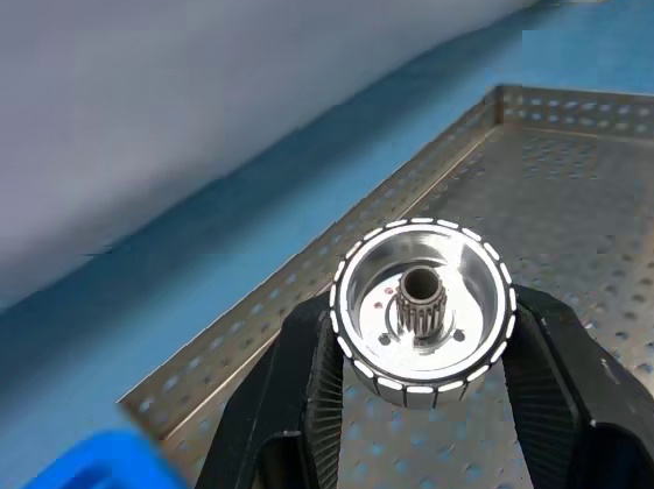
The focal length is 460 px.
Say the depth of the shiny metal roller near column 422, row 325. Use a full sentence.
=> The shiny metal roller near column 422, row 325 lies at roughly 8.5 centimetres from the camera.
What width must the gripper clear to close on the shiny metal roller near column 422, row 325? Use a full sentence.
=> Edge to edge, the shiny metal roller near column 422, row 325 spans 3.4 centimetres.
